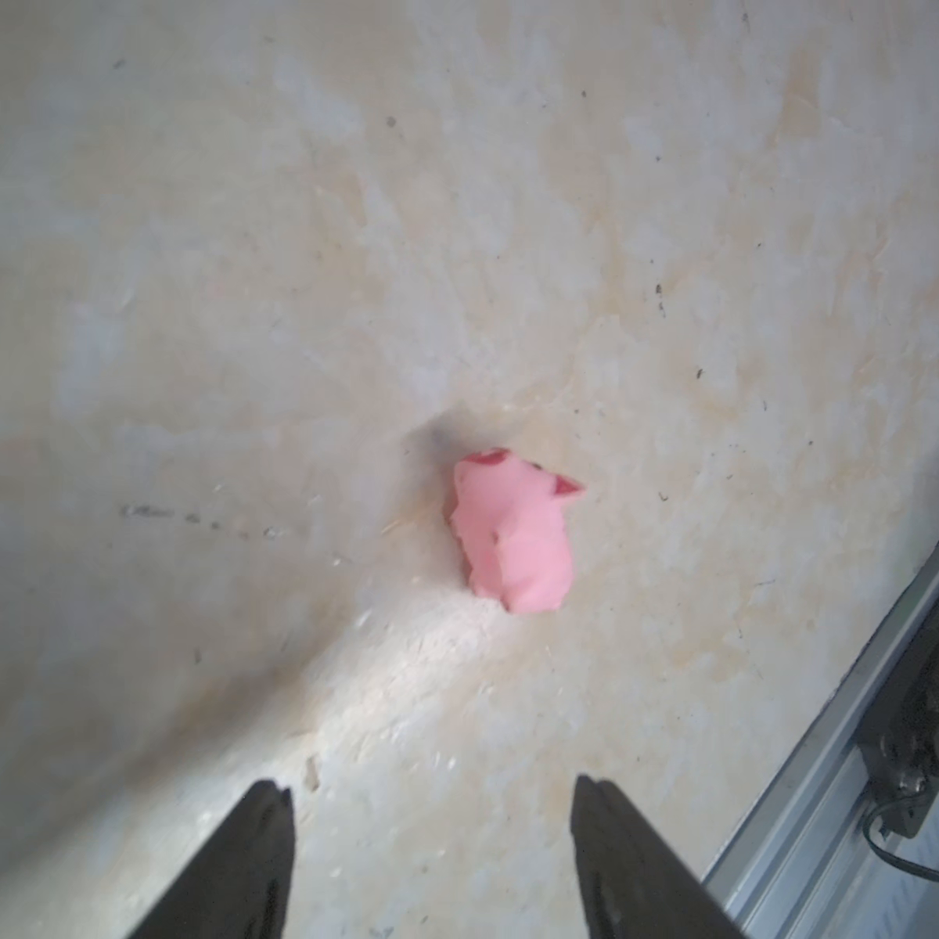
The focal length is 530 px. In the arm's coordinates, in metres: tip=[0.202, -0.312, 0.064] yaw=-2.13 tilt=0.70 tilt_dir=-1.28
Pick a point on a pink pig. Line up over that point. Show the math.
Pink pig: pixel (512, 497)
Going straight down, the gripper lands at: (323, 703)
Offset right in the picture ~ 0.041 m
Offset up in the picture ~ 0.050 m
Picture right, in the arm's axes = (cos(yaw), sin(yaw)) = (cos(-2.13), sin(-2.13)) = (-0.531, -0.848)
Picture up, in the arm's axes = (-sin(yaw), cos(yaw)) = (0.848, -0.531)
Move = offset right * picture right + offset up * picture up = 0.041 * (-0.531, -0.848) + 0.050 * (0.848, -0.531) = (0.021, -0.061) m
Target = tip + move = (0.202, -0.312) + (0.021, -0.061) = (0.223, -0.373) m
Length of the move = sqrt(0.021**2 + (-0.061)**2) = 0.065 m
Lined up to begin with (within 0.02 m)? 0.065 >= 0.02, so no
